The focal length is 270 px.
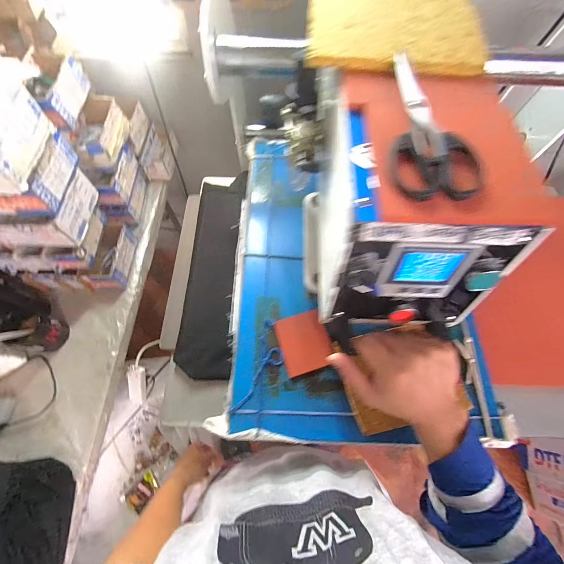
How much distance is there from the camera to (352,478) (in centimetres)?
36.9

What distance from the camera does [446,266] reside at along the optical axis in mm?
245

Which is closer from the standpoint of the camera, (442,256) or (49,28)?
(442,256)

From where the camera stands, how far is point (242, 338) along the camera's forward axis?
44.9 cm

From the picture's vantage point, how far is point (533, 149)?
2.331ft

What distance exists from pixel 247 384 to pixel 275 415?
6.1cm

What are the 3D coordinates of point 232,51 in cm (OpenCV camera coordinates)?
(-7.7, -35.6, 42.1)

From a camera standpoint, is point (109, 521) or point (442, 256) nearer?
point (442, 256)

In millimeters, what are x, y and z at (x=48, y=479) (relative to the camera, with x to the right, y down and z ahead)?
(-437, 370, 511)

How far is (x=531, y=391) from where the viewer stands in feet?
1.778

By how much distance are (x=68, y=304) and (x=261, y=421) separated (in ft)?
2.210

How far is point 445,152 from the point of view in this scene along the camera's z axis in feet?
0.705

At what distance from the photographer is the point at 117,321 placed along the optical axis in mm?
702

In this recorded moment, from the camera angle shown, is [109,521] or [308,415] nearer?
[308,415]

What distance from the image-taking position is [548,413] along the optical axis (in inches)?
20.45

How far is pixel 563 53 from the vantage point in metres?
0.607

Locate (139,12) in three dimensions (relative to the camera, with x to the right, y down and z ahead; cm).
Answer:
(-39.4, -74.4, 75.4)

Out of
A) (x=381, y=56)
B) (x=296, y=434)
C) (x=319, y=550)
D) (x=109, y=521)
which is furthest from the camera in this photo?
(x=109, y=521)

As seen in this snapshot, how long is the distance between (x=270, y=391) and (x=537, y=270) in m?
0.865

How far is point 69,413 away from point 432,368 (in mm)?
753

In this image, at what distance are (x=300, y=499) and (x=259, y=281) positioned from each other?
12.46 inches

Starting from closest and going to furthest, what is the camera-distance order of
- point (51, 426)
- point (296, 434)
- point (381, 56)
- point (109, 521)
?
1. point (381, 56)
2. point (296, 434)
3. point (51, 426)
4. point (109, 521)

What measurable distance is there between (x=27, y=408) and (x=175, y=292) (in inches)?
17.37
